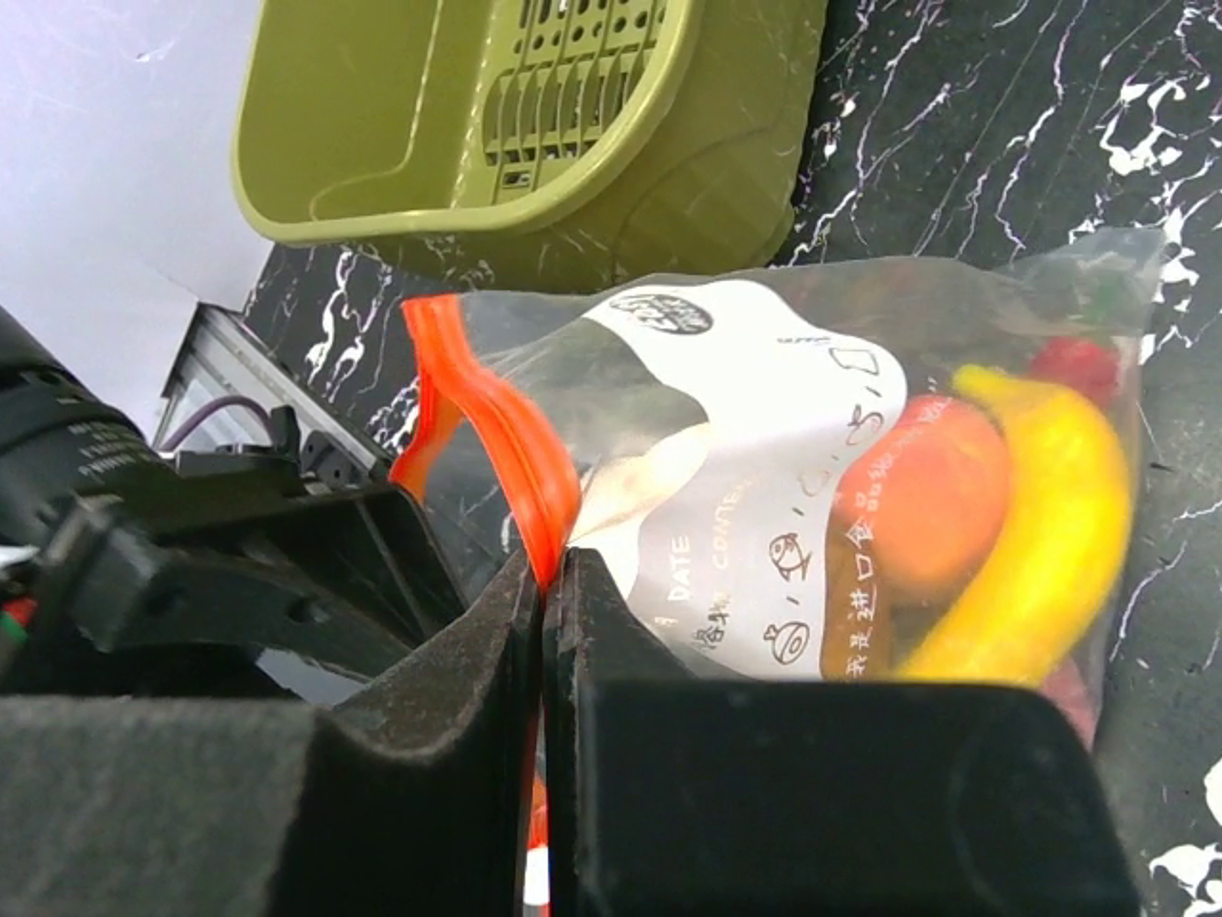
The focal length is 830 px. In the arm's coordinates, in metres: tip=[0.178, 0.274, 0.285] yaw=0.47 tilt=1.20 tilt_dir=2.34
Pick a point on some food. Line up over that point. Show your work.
Food: at (923, 488)
Spot straight below the gripper: (933, 612)
Error right in the image: about 0.036 m
Error up in the image: about 0.029 m
Image right, in the arm's axes = (cos(yaw), sin(yaw)) = (cos(0.47), sin(0.47)) = (0.892, 0.453)
Image up, in the arm's axes = (-sin(yaw), cos(yaw)) = (-0.453, 0.892)
Move = error right * image right + error up * image up = 0.036 * (0.892, 0.453) + 0.029 * (-0.453, 0.892) = (0.019, 0.042) m
New position = tip + move = (0.178, 0.274) + (0.019, 0.042) = (0.197, 0.316) m
Distance to move = sqrt(0.019^2 + 0.042^2) = 0.046 m
Lined up before moving (within 0.02 m)? 0.046 >= 0.02, so no
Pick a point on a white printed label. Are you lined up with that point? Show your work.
White printed label: at (715, 558)
Spot straight below the gripper: (933, 612)
Error right in the image: about 0.015 m (measured parallel to the ground, though from here the point appears left of the landing spot)
Error up in the image: about 0.003 m
Image right, in the arm's axes = (cos(yaw), sin(yaw)) = (cos(0.47), sin(0.47)) = (0.892, 0.453)
Image up, in the arm's axes = (-sin(yaw), cos(yaw)) = (-0.453, 0.892)
Move = error right * image right + error up * image up = 0.015 * (0.892, 0.453) + 0.003 * (-0.453, 0.892) = (0.012, 0.009) m
New position = tip + move = (0.178, 0.274) + (0.012, 0.009) = (0.190, 0.283) m
Distance to move = sqrt(0.012^2 + 0.009^2) = 0.015 m
Lined up (within 0.02 m)? 0.015 < 0.02, so yes
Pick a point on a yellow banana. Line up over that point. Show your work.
Yellow banana: at (1018, 619)
Spot straight below the gripper: (933, 612)
Error right in the image: about 0.051 m
Error up in the image: about -0.008 m
Image right, in the arm's axes = (cos(yaw), sin(yaw)) = (cos(0.47), sin(0.47)) = (0.892, 0.453)
Image up, in the arm's axes = (-sin(yaw), cos(yaw)) = (-0.453, 0.892)
Move = error right * image right + error up * image up = 0.051 * (0.892, 0.453) + (-0.008) * (-0.453, 0.892) = (0.049, 0.016) m
New position = tip + move = (0.178, 0.274) + (0.049, 0.016) = (0.227, 0.290) m
Distance to move = sqrt(0.049^2 + 0.016^2) = 0.052 m
Lined up before moving (within 0.02 m)? 0.052 >= 0.02, so no
